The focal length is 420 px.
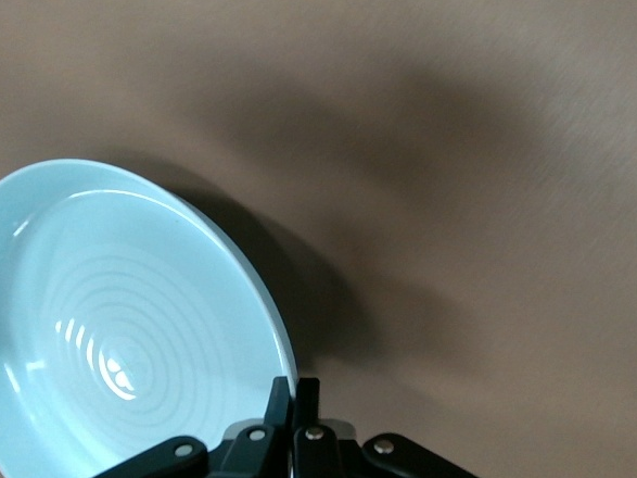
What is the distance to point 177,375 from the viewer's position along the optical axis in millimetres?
187

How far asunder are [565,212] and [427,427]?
4.16 inches

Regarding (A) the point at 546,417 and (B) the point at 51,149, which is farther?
(B) the point at 51,149

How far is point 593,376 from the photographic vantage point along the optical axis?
155 mm

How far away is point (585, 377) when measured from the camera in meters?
0.156

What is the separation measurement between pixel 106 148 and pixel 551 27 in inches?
7.09

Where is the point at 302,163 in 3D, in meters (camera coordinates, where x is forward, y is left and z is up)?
(0.166, 0.006, 0.030)

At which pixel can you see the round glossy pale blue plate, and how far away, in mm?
[105, 332], 196 mm

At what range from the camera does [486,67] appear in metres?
0.140

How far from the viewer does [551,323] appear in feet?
0.507

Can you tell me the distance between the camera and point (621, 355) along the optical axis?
0.150 m

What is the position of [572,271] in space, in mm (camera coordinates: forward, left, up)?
(148, -91, -11)

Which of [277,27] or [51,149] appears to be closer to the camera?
[277,27]

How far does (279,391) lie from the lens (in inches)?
5.74

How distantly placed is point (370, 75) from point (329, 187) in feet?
0.142

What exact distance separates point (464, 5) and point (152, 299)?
16.5 centimetres

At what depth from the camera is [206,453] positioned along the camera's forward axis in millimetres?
112

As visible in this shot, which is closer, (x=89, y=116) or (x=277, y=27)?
(x=277, y=27)
